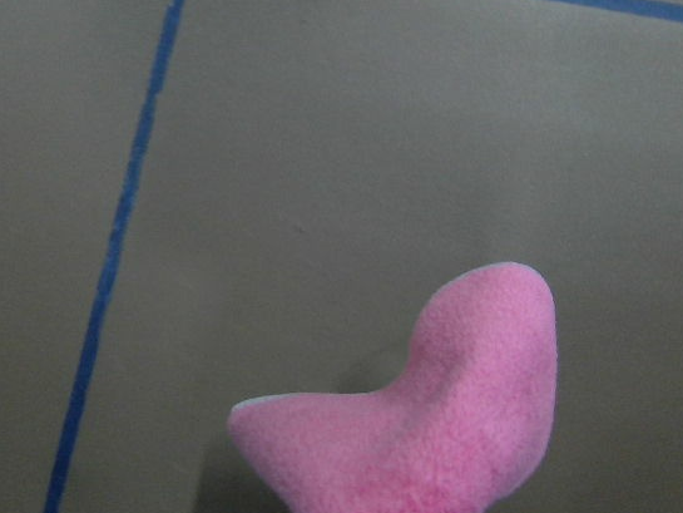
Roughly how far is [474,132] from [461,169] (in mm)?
23

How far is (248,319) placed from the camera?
0.34m

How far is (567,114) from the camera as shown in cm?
33.3

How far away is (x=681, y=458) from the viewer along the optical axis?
12.69 inches

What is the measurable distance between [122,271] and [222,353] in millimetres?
78

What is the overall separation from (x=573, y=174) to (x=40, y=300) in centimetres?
32.1

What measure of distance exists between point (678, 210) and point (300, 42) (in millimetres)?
236

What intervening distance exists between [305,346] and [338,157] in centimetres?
11.2

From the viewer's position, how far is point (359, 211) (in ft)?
1.10

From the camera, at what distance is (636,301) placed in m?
0.33

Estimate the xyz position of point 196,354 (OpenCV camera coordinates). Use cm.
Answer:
(-8.5, 5.7, 33.8)

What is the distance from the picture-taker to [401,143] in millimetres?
337

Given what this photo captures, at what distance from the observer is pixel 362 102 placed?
0.34 metres

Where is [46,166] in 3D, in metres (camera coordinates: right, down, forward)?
(-0.180, -0.055, 0.347)

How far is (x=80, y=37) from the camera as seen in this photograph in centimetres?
35.0

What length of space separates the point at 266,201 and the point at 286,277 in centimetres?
4.7

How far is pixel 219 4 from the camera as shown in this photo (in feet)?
1.14

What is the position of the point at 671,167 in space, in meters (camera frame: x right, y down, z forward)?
(0.184, -0.050, 0.329)
